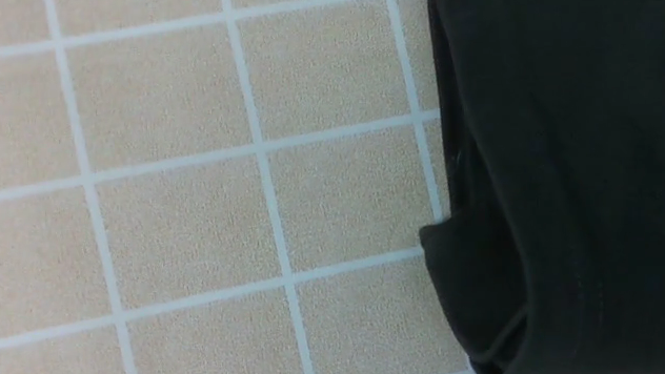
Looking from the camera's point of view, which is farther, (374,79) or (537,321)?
(374,79)

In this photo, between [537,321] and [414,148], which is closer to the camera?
[537,321]

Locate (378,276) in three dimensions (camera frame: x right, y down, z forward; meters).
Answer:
(0.013, 0.027, 0.280)

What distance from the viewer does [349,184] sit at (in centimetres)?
28.2

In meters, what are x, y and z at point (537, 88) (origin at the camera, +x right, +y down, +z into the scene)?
(0.061, -0.030, 0.281)

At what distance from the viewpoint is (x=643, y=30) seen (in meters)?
0.28

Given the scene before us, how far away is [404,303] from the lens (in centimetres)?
28.0

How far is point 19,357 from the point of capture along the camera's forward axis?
273 millimetres

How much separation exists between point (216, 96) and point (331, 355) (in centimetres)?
8.3

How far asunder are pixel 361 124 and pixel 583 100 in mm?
67

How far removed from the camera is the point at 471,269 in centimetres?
27.0

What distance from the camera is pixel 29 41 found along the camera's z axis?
280 millimetres

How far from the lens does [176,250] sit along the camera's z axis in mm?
278

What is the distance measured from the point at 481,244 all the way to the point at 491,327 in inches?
0.97

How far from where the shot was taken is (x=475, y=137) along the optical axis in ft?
0.89

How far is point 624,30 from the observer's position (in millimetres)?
285

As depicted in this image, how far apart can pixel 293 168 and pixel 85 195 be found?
0.06 m

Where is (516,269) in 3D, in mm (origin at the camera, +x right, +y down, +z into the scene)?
(53, 24, 270)

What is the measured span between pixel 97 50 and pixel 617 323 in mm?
165

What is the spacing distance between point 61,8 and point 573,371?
175 millimetres
